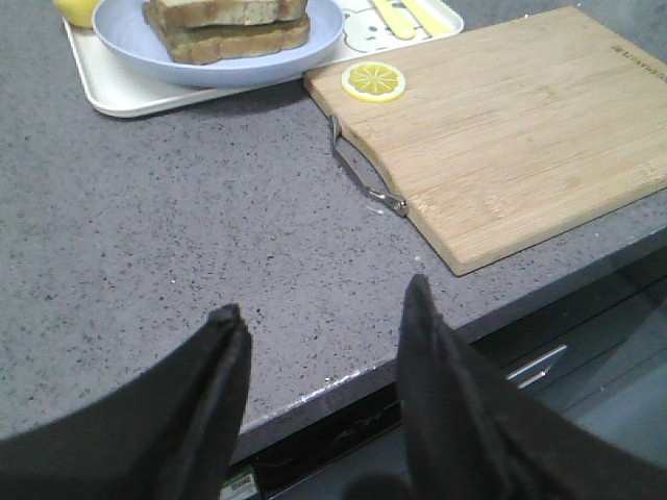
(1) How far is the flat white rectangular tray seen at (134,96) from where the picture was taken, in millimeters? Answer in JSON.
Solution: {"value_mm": 447}
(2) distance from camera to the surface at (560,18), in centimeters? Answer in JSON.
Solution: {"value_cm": 54.9}
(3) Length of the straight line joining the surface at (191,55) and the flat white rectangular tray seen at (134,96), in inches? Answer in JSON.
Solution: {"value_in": 2.4}
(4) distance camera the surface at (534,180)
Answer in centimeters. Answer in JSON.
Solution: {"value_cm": 37.9}
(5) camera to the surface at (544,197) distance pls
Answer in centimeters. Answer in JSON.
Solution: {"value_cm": 36.8}
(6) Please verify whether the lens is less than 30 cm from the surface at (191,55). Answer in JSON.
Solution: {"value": false}
